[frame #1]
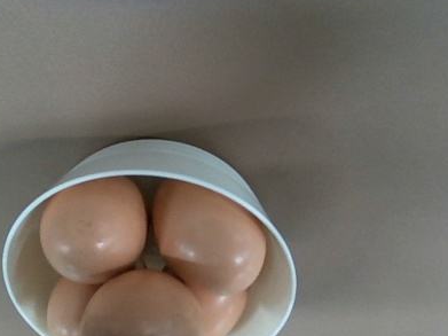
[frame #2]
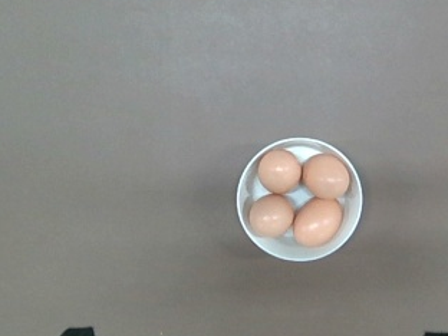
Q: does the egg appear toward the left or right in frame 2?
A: Right.
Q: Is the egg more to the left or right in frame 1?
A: Left.
